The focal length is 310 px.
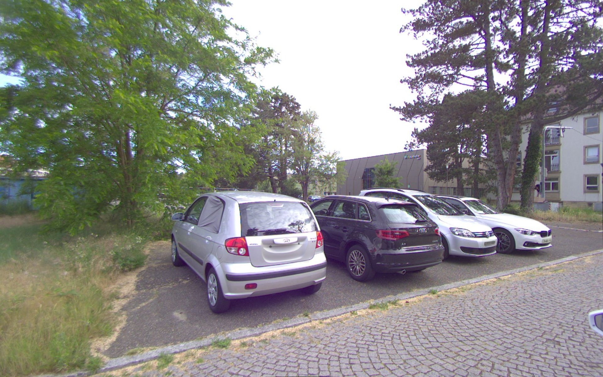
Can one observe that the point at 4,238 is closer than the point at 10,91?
Yes

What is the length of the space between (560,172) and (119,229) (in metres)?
50.6

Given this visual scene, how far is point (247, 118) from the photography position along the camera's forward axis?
9789 mm

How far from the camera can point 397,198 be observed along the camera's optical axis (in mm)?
5880

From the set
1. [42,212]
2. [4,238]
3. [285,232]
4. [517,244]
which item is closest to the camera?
[285,232]

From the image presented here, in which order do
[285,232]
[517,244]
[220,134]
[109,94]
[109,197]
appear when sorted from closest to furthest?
[285,232] → [109,94] → [517,244] → [109,197] → [220,134]

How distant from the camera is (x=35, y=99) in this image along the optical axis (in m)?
7.79

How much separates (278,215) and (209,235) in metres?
1.57

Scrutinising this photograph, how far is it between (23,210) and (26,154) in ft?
25.4

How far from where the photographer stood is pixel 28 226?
8.16 metres

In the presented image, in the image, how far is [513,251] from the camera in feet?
27.5

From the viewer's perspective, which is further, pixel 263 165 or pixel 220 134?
pixel 263 165

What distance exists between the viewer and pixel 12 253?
6050 millimetres

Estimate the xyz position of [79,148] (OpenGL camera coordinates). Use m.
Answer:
(-5.92, 1.07, -8.17)

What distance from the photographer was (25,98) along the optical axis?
7.80 m

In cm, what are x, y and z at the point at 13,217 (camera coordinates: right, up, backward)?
(-886, -78, -943)

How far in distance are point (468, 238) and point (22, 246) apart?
379 inches

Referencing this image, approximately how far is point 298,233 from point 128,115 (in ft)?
13.6

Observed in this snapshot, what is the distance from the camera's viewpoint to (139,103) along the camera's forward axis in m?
6.01

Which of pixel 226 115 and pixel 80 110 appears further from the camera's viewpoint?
pixel 226 115

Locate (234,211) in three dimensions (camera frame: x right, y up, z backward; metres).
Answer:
(-0.88, -0.25, -3.89)

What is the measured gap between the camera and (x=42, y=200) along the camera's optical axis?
551cm

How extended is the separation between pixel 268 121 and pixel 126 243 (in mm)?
5969
